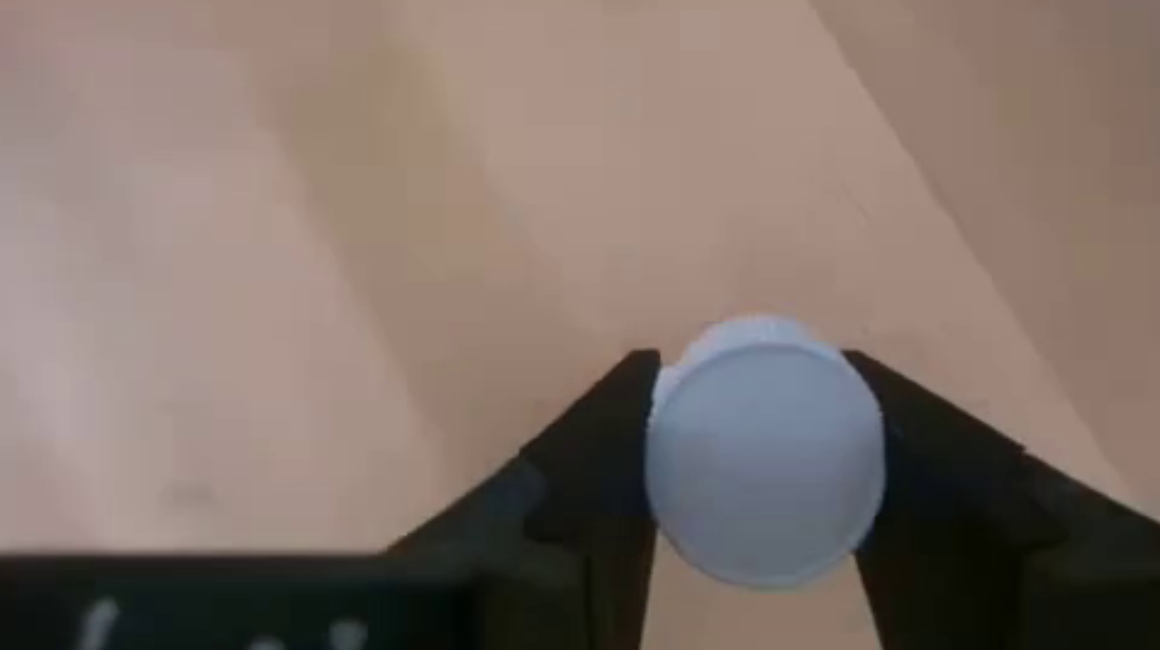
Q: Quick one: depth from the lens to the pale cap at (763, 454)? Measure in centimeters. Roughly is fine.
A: About 8 cm.
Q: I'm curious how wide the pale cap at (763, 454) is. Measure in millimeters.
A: Around 25 mm, I'd say.
